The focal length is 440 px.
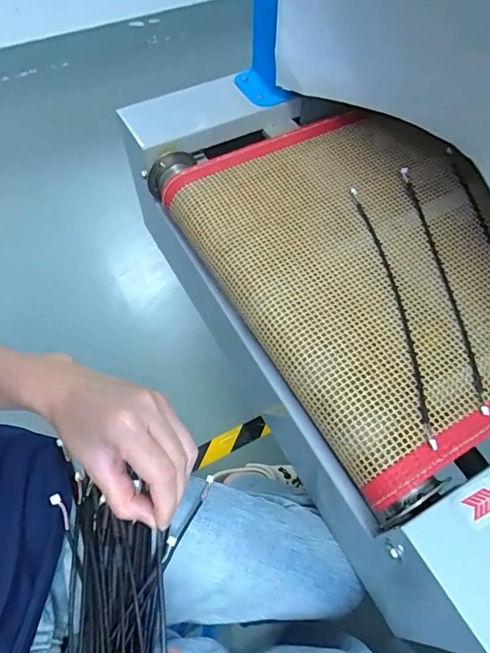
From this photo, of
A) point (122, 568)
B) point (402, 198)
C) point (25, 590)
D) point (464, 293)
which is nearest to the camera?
point (25, 590)

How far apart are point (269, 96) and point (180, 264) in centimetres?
23.2

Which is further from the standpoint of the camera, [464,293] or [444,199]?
[444,199]

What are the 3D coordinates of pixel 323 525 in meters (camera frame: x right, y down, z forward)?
(0.084, 0.213, 0.459)

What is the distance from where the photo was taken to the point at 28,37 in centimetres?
165.4

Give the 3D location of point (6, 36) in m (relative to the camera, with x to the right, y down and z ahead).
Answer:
(-0.898, -1.094, 1.690)

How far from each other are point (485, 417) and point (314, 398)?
13.5 cm

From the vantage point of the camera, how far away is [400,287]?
16.33 inches

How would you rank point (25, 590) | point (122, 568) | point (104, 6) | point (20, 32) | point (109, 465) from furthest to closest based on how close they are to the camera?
point (20, 32), point (104, 6), point (122, 568), point (25, 590), point (109, 465)

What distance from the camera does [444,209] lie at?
1.544 ft

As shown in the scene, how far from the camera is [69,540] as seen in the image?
0.34m

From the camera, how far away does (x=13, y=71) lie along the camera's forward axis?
166.3 cm

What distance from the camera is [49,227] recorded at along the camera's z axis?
1.87 meters

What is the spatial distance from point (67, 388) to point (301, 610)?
1.062 ft

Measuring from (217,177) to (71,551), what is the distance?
0.39 meters

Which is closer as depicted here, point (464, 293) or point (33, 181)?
point (464, 293)

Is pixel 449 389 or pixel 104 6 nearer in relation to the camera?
pixel 449 389

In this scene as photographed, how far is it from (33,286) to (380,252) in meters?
1.76

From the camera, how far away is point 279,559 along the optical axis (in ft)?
1.35

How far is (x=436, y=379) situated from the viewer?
36.3cm

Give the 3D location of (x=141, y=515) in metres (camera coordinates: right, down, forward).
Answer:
(-0.062, 0.114, 0.259)

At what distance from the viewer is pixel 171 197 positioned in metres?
0.49

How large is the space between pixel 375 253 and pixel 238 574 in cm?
33.0
